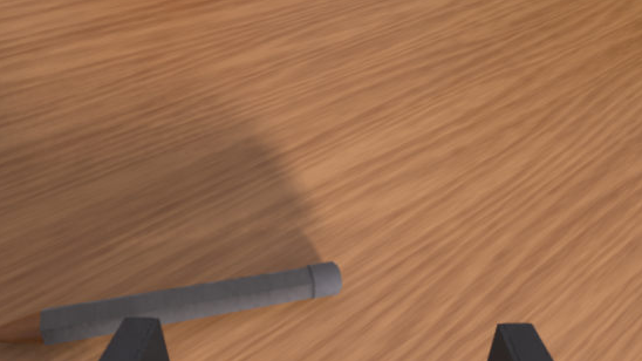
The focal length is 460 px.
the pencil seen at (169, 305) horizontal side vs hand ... left
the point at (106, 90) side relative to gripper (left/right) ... left
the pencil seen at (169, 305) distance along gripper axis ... 3 centimeters
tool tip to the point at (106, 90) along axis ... 11 centimeters
